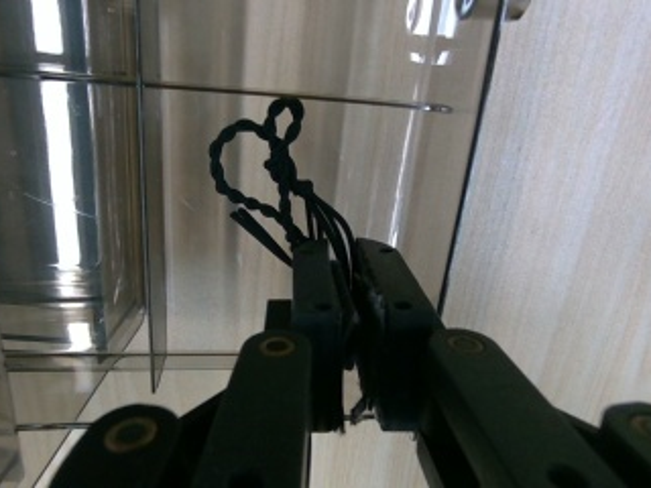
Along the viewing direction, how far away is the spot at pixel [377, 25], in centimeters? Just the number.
13.3
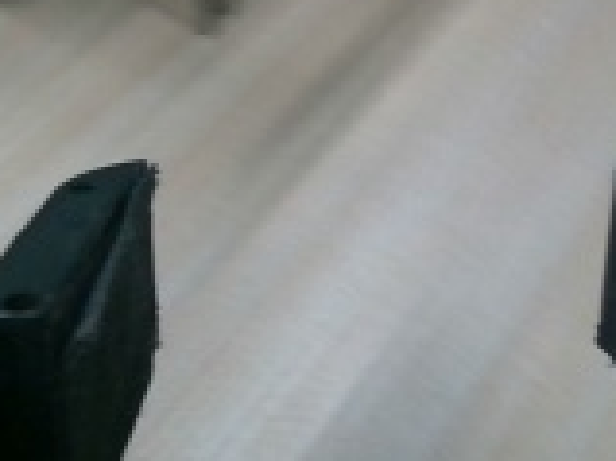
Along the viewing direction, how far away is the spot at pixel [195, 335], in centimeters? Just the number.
15.4
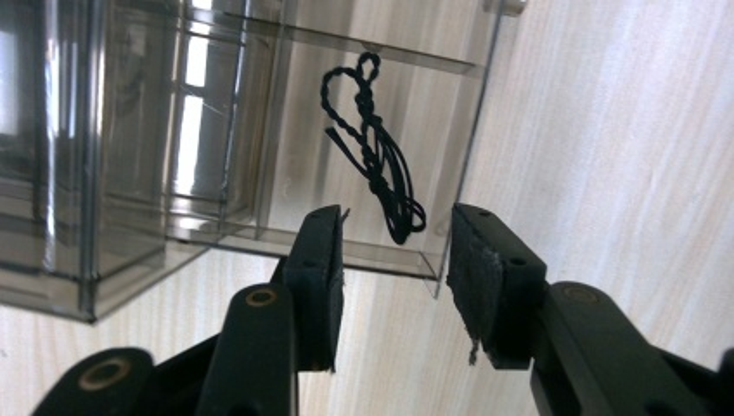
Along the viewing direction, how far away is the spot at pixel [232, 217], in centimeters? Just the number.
18.6
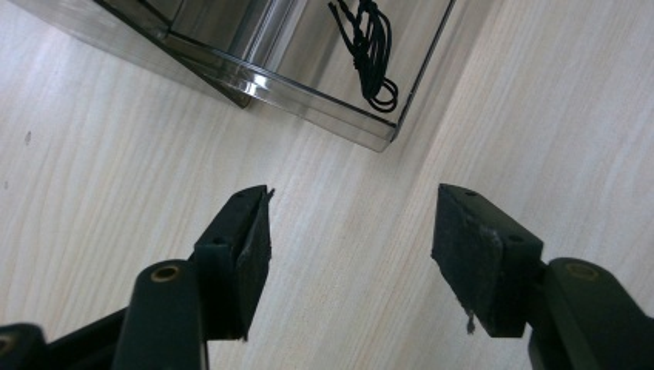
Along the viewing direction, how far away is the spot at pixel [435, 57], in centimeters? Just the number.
17.5
